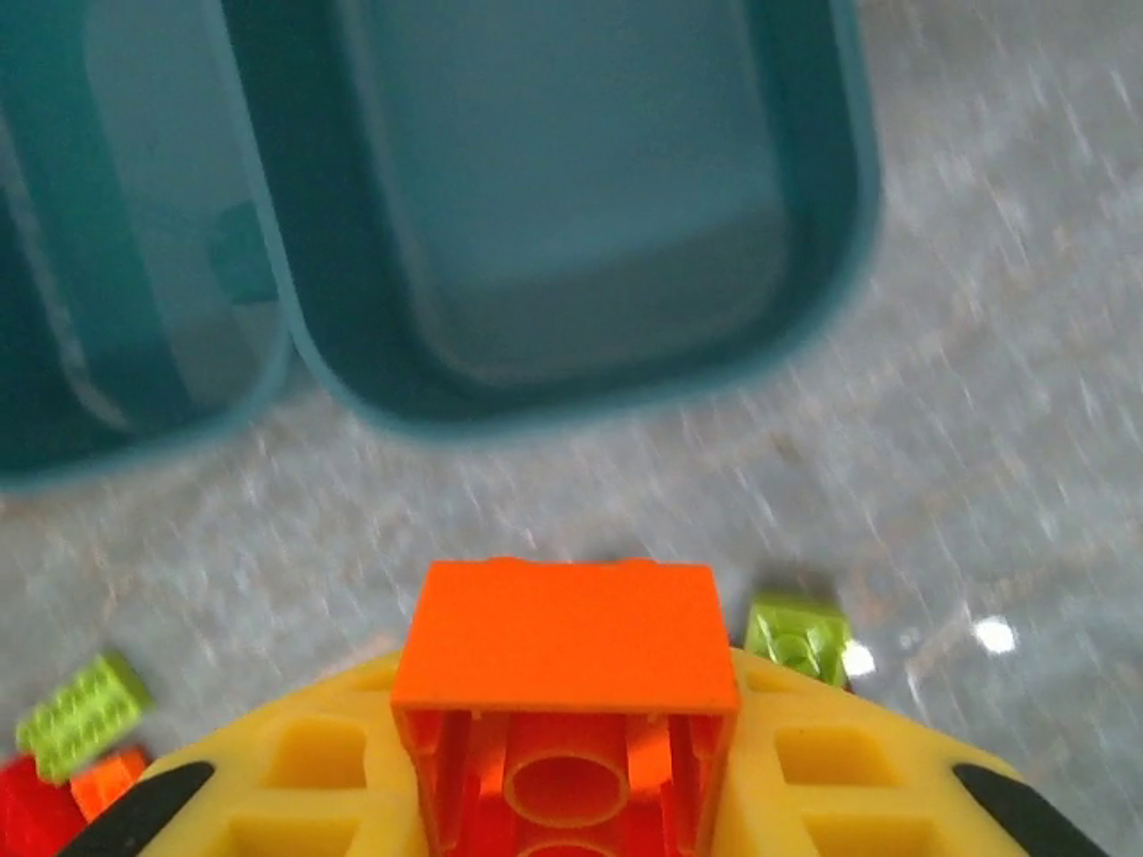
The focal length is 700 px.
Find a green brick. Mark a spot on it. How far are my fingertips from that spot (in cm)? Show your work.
Where the fingertips would meet: at (581, 685), depth ~ 9.3 cm
Green brick: at (104, 697), depth ~ 30.9 cm
Ahead = object depth - fingertip depth = 30.9 - 9.3 = 21.6 cm
Right of the fingertips ~ -21.2 cm
Down from the fingertips ~ 8.7 cm
Straight-line distance = sqrt(ahead**2 + right**2 + down**2) = sqrt(21.6**2 + (-21.2)**2 + 8.7**2) = 31.5 cm
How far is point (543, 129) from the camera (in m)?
0.244
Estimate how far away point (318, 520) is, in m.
0.286
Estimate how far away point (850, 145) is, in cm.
17.3
